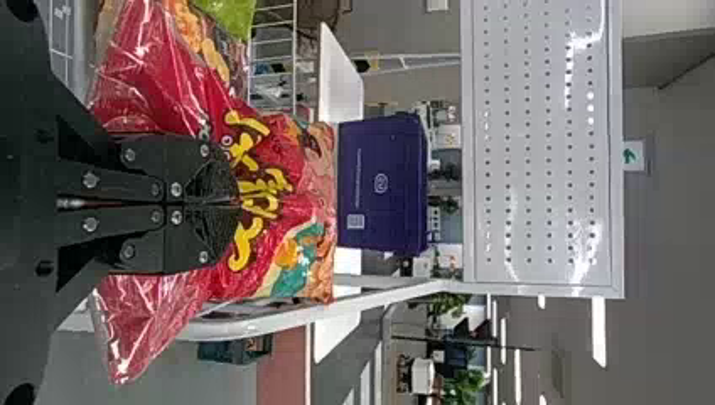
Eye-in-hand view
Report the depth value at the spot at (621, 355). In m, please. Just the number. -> 3.06
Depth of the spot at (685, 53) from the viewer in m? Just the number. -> 2.07
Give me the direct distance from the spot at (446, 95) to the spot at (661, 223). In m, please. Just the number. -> 1.75
